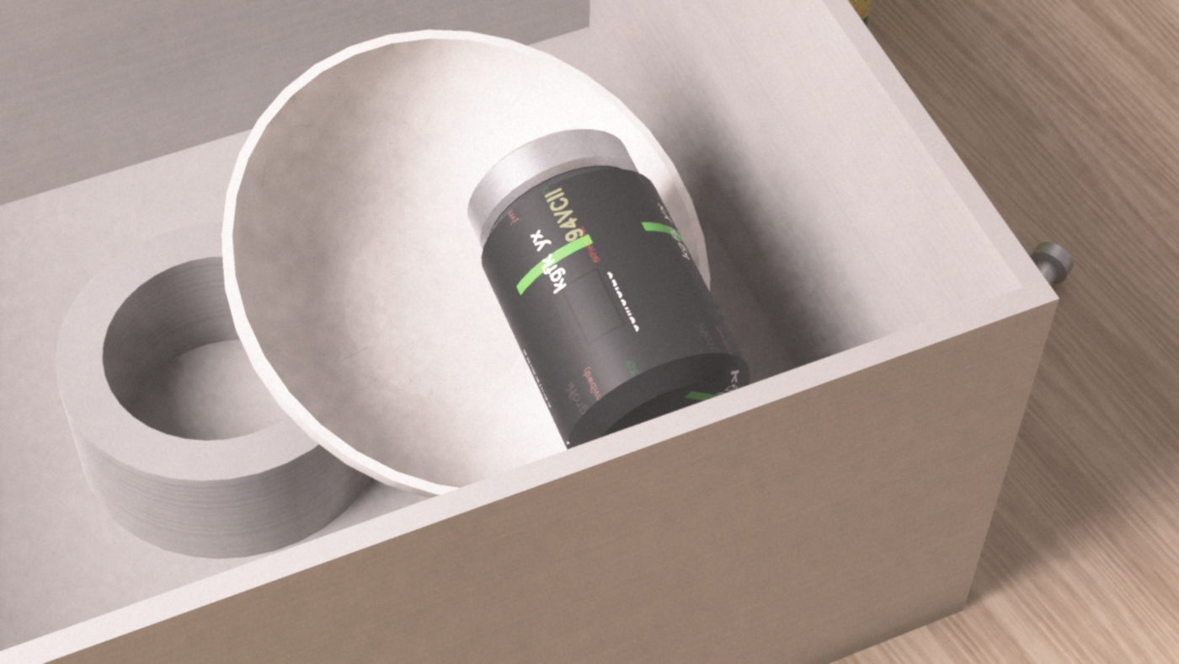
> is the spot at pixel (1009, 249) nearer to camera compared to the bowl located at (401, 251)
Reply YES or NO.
YES
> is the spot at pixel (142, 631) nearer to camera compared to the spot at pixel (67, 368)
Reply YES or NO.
YES
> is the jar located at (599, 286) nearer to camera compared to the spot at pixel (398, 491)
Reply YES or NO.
YES
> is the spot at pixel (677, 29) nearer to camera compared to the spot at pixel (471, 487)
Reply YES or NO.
NO
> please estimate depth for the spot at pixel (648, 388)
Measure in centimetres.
63.7 cm
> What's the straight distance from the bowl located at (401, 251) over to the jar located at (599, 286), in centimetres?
11.2 cm
